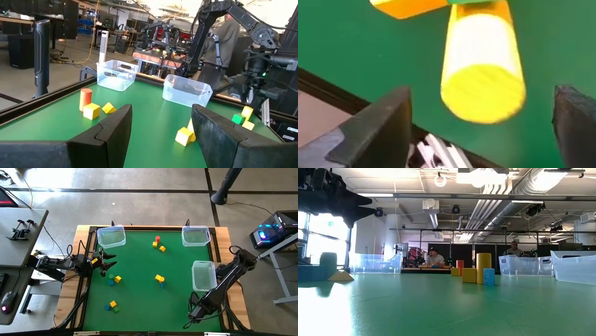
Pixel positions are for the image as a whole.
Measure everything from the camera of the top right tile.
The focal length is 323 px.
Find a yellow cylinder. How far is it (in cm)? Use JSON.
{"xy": [480, 62], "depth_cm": 11.5}
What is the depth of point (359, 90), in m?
0.215
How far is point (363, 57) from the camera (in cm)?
19.7
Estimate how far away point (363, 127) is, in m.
0.073
